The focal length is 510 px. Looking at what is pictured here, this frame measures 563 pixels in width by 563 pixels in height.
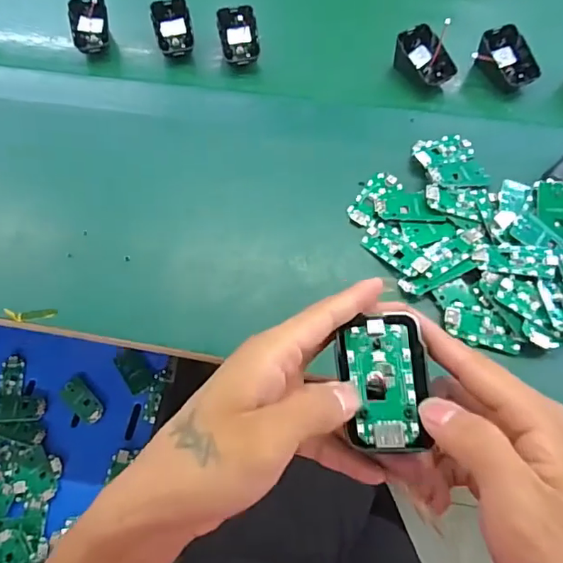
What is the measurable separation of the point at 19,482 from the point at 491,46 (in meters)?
0.727

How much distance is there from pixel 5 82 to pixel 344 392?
559 millimetres

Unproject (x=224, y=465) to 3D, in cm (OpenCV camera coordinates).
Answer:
(-2.5, 7.5, 21.4)

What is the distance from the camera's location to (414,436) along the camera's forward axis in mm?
249

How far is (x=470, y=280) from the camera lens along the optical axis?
46.4 cm

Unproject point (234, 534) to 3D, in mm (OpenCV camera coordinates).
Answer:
(-44, 220, 458)

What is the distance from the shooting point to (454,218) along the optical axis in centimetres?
48.3

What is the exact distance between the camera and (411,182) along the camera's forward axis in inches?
19.91

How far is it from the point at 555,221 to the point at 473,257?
3.47 inches

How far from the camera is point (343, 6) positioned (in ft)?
2.801

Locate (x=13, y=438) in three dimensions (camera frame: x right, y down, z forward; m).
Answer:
(-0.332, 0.190, 0.614)

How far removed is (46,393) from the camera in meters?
0.634

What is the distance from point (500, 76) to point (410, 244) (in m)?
0.236

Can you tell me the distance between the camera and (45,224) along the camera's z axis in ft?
1.614

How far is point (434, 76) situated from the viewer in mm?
562

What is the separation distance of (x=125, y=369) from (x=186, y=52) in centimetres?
39.5

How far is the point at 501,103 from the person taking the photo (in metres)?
0.559

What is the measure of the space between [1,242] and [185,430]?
356mm
